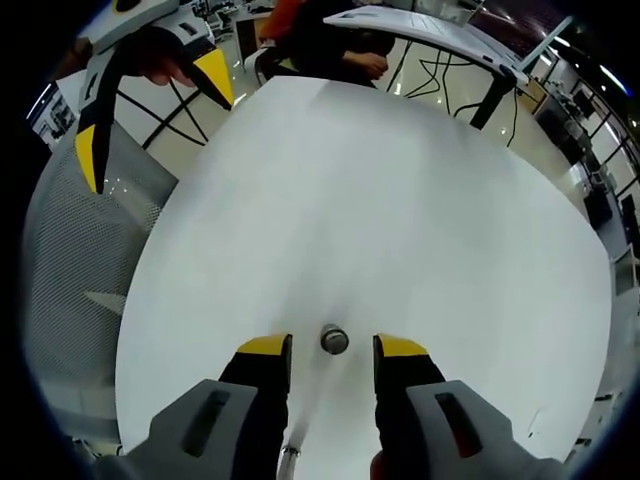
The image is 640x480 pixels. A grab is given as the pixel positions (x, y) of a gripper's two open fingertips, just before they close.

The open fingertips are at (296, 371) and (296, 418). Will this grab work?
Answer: No

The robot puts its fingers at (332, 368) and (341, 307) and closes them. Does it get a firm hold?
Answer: Yes

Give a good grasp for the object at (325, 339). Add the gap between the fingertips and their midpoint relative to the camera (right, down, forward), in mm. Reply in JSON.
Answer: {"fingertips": [[308, 350], [356, 323]], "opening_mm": 37, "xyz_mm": [3, 61, 130]}

